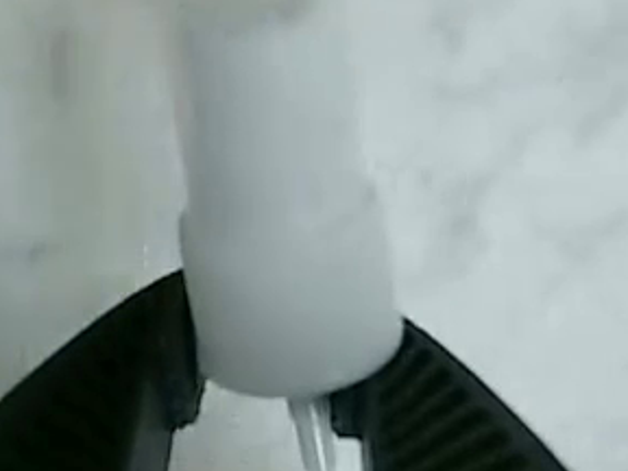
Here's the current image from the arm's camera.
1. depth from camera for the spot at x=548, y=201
0.202 metres.
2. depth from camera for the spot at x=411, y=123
0.194 metres.
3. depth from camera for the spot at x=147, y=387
0.118 metres.
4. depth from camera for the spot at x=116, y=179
0.202 metres.
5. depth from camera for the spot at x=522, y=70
0.188 metres.
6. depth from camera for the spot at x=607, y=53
0.186 metres.
